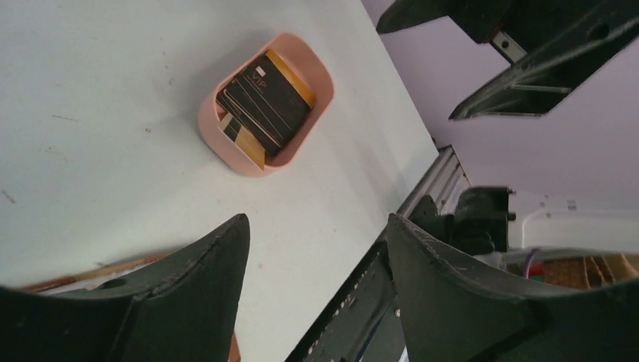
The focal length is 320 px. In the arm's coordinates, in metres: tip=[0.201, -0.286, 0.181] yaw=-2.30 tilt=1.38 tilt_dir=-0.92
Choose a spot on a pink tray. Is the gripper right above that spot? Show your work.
Pink tray: pixel (294, 50)
Going straight down, the gripper lands at: (174, 267)
Error right in the image ≈ 0.089 m
Error up in the image ≈ 0.274 m
Image right, in the arm's axes = (cos(yaw), sin(yaw)) = (cos(-2.30), sin(-2.30)) = (-0.666, -0.746)
Image up, in the arm's axes = (-sin(yaw), cos(yaw)) = (0.746, -0.666)
Move = error right · image right + error up · image up = 0.089 · (-0.666, -0.746) + 0.274 · (0.746, -0.666) = (0.145, -0.249) m
Target = tip + move = (0.201, -0.286) + (0.145, -0.249) = (0.346, -0.535) m
Length of the move = √(0.145² + (-0.249)²) = 0.288 m
Lined up (within 0.02 m)? 0.288 ≥ 0.02, so no
